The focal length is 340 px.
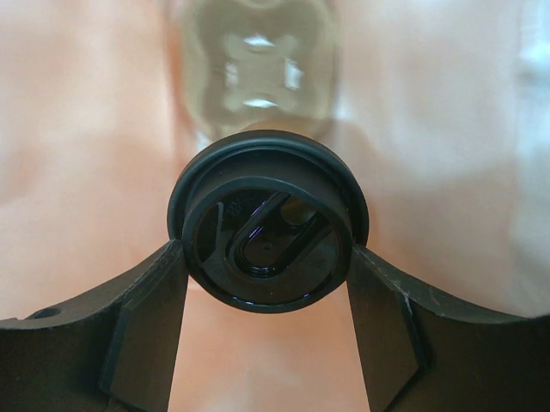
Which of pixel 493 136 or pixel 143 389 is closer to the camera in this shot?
pixel 143 389

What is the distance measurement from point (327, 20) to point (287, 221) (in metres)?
0.201

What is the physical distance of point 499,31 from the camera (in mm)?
216

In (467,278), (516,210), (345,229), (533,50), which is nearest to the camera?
(345,229)

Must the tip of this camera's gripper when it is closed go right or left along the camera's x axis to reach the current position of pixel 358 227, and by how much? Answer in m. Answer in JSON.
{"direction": "right", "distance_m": 0.039}

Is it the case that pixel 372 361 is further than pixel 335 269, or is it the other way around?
pixel 335 269

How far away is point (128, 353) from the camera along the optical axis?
82 millimetres

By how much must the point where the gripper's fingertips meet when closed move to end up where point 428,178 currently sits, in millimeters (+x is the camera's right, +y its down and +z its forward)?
(121, -41, 111)

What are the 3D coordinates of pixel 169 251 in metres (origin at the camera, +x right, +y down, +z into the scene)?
(-0.040, 0.017, 0.126)

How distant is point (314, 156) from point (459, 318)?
0.269 ft

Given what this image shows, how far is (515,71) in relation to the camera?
0.218 metres

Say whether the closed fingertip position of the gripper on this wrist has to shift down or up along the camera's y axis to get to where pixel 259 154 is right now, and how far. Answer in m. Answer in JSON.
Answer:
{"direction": "up", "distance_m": 0.039}

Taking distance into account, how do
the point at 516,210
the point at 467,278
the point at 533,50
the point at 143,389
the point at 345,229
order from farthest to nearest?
the point at 467,278 > the point at 516,210 > the point at 533,50 > the point at 345,229 > the point at 143,389

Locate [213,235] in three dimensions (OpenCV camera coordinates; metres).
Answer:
(-0.025, 0.011, 0.136)

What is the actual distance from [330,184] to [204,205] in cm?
4.9

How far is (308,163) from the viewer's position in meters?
0.133

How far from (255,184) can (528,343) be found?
9.1cm

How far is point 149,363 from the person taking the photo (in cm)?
9.7

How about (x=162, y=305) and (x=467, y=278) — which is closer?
(x=162, y=305)

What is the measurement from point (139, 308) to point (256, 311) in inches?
2.81

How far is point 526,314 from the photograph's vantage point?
25.2 centimetres

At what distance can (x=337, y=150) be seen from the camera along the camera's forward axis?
0.942ft

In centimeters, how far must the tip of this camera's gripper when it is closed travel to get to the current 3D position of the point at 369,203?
16.2

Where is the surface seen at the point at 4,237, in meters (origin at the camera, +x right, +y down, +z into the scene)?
(-0.259, 0.028, 0.318)

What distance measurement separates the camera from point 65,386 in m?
0.061

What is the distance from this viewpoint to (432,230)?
0.268 meters

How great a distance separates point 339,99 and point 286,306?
0.188m
